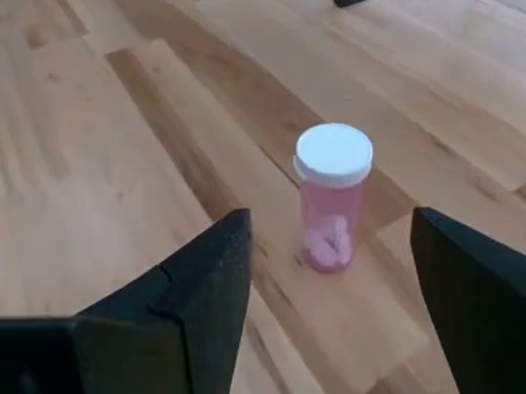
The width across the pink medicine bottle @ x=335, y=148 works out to 2 centimetres.
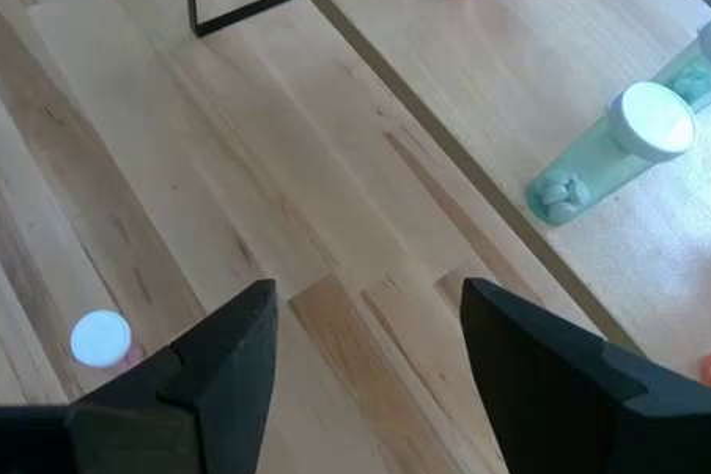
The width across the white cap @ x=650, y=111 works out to 3 centimetres.
